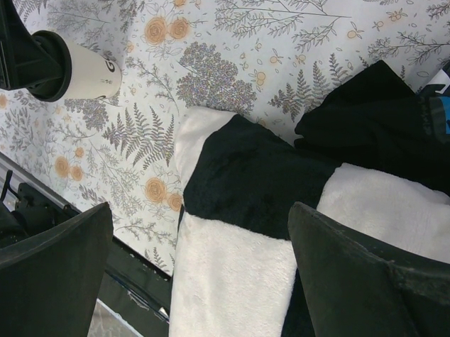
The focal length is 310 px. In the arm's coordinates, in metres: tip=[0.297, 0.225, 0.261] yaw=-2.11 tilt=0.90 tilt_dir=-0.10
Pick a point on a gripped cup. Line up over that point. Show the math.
Gripped cup: at (89, 72)
Going straight down, the gripper lands at: (274, 178)
Error right in the picture ≈ -0.270 m
Error up in the picture ≈ 0.131 m
Picture right, in the arm's axes = (cos(yaw), sin(yaw)) = (cos(-2.11), sin(-2.11)) = (-0.513, -0.858)
Picture up, in the arm's axes = (-sin(yaw), cos(yaw)) = (0.858, -0.513)
Move = error right × picture right + error up × picture up = -0.270 × (-0.513, -0.858) + 0.131 × (0.858, -0.513) = (0.251, 0.164) m
Target = tip + move = (0.297, 0.225) + (0.251, 0.164) = (0.548, 0.389) m
Length of the move = √(0.251² + 0.164²) = 0.300 m
Lined up before the move (within 0.02 m)? 0.300 ≥ 0.02, so no
